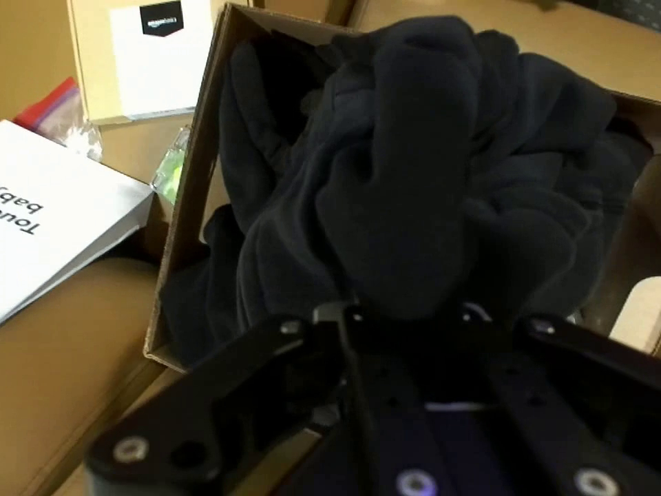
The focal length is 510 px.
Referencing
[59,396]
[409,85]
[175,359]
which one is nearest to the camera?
[409,85]

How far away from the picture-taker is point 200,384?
98 mm

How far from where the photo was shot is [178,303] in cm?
43.0

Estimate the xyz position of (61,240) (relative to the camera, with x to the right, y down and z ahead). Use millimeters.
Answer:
(-290, -9, 525)

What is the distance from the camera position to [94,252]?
0.556 meters

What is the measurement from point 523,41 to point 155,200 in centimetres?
49.9

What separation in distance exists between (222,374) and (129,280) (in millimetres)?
508

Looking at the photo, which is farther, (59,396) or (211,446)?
(59,396)

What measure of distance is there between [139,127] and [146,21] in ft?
0.430

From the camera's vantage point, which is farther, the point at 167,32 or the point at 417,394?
the point at 167,32

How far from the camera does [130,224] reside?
62.4 cm

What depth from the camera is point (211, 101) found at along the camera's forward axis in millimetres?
410

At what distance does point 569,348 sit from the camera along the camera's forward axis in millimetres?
118

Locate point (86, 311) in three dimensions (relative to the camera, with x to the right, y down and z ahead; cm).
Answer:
(-24.4, 6.4, 48.8)

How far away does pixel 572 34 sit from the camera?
61.5 cm

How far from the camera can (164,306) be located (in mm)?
444

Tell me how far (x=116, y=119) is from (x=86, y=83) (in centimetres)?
5.5

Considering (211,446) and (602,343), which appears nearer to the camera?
(211,446)

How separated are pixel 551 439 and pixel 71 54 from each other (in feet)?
2.466

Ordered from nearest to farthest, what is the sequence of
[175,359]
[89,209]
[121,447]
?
[121,447], [175,359], [89,209]

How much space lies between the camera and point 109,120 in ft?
2.101

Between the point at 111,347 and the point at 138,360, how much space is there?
0.029m

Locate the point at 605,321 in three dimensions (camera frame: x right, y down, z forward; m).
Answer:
(0.219, 0.059, 0.421)
